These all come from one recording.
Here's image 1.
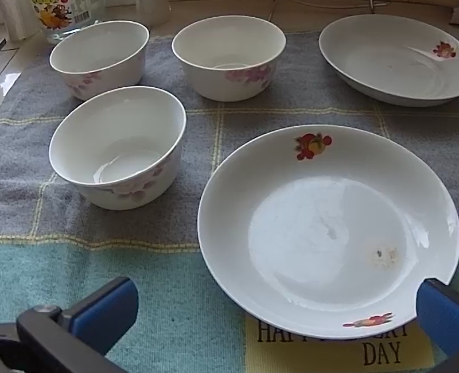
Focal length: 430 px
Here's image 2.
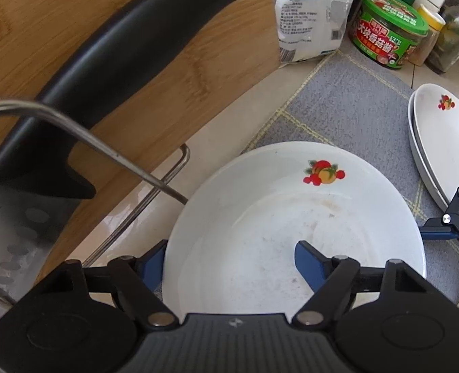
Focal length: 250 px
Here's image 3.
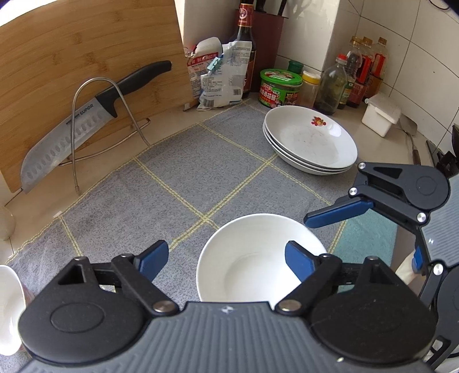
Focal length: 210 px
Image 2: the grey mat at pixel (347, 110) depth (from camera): 9.0 in
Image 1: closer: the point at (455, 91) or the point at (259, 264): The point at (259, 264)
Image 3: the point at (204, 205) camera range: 11.4 in
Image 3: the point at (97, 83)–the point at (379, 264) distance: 14.2 in
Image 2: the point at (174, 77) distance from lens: 4.4 in
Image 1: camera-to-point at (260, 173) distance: 13.3 in
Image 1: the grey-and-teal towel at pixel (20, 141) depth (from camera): 16.4 in
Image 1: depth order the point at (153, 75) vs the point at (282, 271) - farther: The point at (153, 75)
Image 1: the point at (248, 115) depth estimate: 16.4 in
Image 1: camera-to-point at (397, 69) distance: 17.9 in
